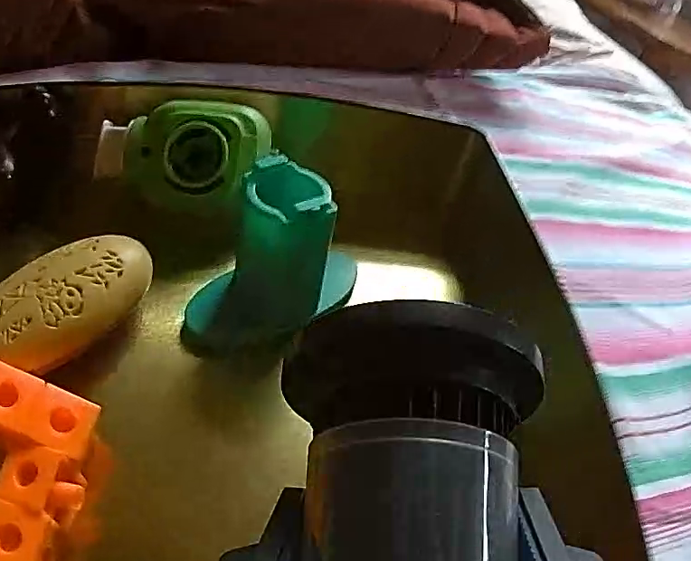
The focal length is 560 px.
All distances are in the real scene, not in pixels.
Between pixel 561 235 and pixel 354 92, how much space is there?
17.9cm

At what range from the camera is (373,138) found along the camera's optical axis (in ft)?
0.863

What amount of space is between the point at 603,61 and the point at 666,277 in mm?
403

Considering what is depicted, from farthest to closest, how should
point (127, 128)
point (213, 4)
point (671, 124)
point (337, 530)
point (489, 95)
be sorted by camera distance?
point (671, 124)
point (489, 95)
point (213, 4)
point (127, 128)
point (337, 530)

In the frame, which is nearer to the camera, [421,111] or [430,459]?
[430,459]

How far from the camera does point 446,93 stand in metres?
0.414

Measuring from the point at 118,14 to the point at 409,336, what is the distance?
15.79 inches

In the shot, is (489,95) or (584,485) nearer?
(584,485)

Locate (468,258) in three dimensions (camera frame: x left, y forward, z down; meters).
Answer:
(-0.057, 0.254, -0.011)

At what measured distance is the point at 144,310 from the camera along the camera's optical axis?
211 millimetres

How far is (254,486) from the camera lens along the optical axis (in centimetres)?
16.8

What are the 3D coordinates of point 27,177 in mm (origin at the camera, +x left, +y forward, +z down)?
(151, 230, -52)

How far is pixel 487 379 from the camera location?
0.096 m

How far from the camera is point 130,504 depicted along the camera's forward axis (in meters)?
0.156

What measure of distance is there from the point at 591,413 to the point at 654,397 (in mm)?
111

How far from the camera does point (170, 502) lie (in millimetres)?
159

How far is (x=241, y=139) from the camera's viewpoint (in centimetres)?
22.6

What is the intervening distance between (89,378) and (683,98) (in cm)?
120.8

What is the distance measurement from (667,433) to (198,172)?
0.772 ft

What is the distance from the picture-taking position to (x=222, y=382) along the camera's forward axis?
19.5cm

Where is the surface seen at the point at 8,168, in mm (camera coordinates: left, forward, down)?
(146, 206, -52)

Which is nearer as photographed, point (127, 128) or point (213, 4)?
point (127, 128)

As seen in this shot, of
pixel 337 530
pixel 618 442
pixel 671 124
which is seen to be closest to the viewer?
pixel 337 530
